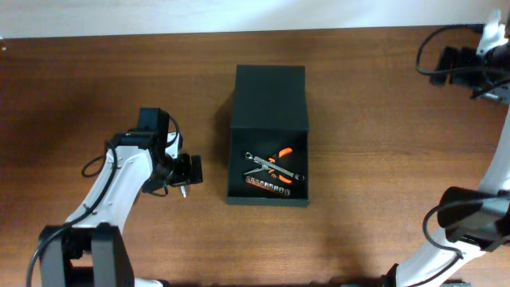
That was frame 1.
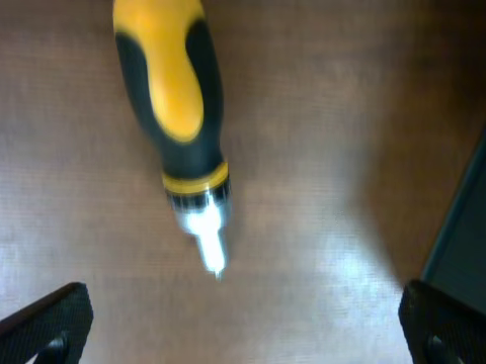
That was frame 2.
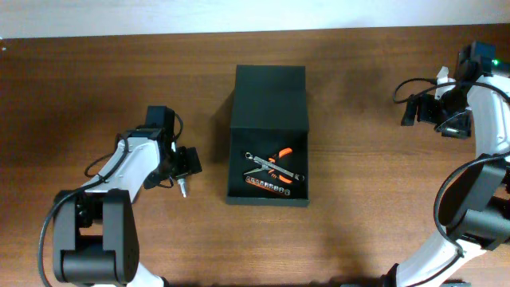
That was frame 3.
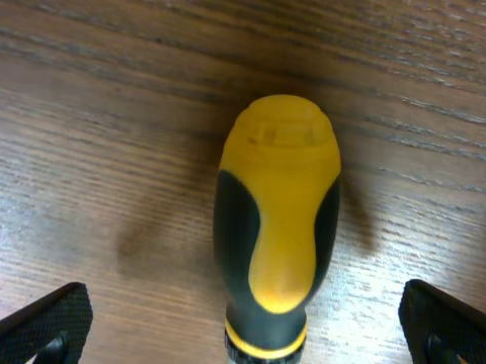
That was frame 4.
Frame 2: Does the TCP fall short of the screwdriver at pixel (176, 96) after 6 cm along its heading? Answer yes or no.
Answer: No
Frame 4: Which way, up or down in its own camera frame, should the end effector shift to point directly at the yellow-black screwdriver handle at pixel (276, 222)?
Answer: Up
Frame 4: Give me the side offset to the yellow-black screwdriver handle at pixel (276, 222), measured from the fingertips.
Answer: Right: 0.7 cm
